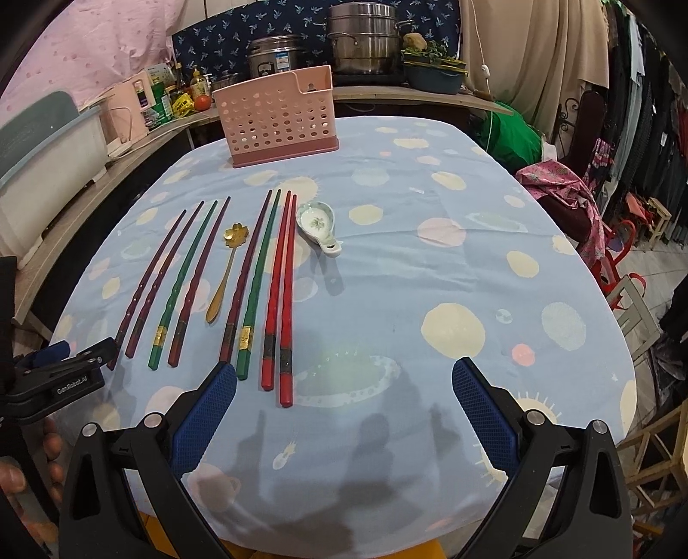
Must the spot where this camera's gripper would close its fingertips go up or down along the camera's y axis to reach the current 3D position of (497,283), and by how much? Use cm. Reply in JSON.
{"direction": "up", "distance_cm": 4.1}

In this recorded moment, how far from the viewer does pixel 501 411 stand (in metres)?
0.07

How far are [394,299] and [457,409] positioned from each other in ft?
0.30

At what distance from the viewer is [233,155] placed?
0.38 m

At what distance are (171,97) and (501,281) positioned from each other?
53.46 inches

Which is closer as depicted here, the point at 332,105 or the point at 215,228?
the point at 215,228

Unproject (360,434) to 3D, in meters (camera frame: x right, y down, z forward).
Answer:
(0.009, 0.084, 0.138)

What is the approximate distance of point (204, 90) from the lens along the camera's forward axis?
839 millimetres

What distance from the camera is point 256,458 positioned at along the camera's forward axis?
0.13m

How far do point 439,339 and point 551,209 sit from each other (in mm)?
1025

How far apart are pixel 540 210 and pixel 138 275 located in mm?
505

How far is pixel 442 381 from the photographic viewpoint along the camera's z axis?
0.15 m

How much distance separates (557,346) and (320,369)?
0.600ft

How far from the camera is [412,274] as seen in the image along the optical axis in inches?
8.33

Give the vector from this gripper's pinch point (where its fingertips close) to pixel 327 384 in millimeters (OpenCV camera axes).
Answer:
(-13, 23, 31)

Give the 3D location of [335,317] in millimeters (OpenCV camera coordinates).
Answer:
(-8, 20, 193)

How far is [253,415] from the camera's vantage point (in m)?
0.15

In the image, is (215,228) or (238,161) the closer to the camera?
(215,228)

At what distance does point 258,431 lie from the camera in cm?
14.1

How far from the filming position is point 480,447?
0.12 meters

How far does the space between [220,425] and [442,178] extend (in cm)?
35.3

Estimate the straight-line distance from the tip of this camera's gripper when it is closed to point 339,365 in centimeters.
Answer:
4.2

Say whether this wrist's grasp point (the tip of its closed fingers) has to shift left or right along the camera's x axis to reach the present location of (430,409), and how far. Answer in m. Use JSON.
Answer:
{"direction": "right", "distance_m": 0.050}

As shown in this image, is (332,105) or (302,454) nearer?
(302,454)

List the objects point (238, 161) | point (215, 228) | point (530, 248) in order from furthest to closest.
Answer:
point (238, 161) > point (215, 228) > point (530, 248)

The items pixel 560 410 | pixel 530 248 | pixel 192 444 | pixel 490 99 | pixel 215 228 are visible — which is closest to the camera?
pixel 192 444

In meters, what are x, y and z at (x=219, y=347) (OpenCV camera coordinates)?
(-0.095, 0.044, 0.181)
